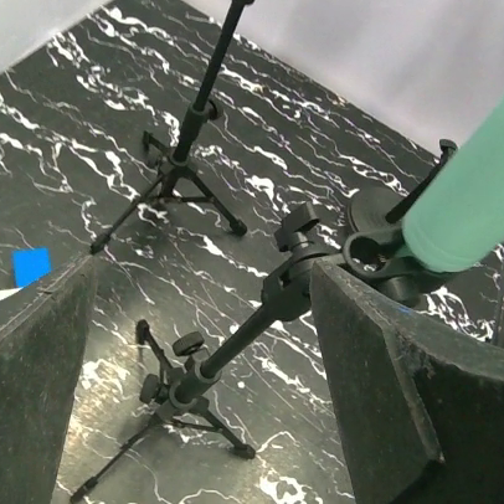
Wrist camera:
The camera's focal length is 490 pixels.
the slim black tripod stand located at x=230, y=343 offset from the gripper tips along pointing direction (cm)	4
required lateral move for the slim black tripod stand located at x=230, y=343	right
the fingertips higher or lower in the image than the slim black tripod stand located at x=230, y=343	higher
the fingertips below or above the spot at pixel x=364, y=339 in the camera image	above
